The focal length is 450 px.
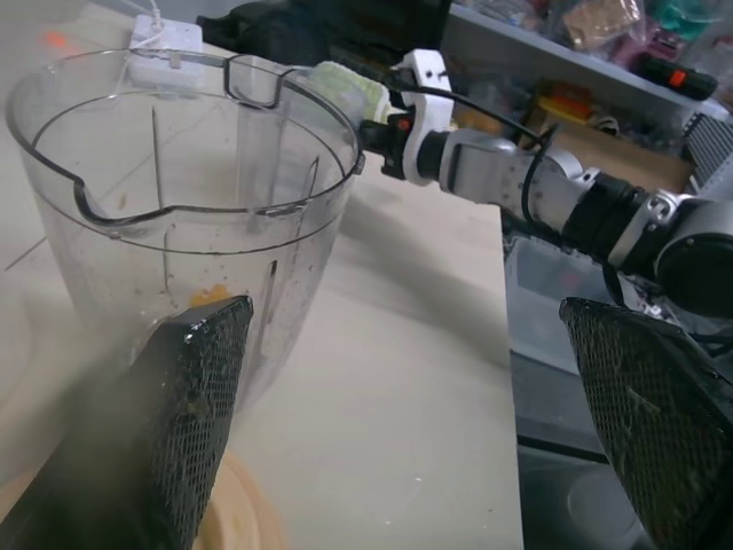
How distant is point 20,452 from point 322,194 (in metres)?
0.22

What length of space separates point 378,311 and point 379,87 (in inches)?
16.84

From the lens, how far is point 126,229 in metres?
0.14

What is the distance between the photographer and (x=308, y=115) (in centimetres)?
22.8

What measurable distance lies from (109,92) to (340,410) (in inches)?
8.72

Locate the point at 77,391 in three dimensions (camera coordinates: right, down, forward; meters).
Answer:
(-0.171, 0.070, 0.268)

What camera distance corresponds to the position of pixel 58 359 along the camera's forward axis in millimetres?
279

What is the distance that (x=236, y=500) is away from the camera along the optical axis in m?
0.22

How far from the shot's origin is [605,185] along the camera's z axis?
332 millimetres

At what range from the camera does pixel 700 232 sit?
0.28 m

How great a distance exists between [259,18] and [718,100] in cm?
127.4

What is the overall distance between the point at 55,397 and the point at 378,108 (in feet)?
1.66

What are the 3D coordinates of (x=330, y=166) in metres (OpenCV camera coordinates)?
(-0.016, -0.051, 0.214)

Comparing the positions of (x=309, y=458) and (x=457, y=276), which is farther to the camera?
(x=457, y=276)

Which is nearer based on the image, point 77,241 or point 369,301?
point 77,241

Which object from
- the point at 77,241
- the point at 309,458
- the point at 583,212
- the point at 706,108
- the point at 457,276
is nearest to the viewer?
the point at 77,241

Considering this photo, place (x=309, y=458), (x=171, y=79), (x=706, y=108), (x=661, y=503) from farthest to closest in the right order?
1. (x=706, y=108)
2. (x=309, y=458)
3. (x=171, y=79)
4. (x=661, y=503)

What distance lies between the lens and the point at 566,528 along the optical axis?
1.225ft

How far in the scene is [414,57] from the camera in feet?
1.32

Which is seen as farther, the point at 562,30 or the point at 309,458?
the point at 562,30

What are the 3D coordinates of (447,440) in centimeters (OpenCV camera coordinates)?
(5.6, 11.2, 30.6)

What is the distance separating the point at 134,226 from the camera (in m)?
0.13

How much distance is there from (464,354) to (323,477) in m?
0.16
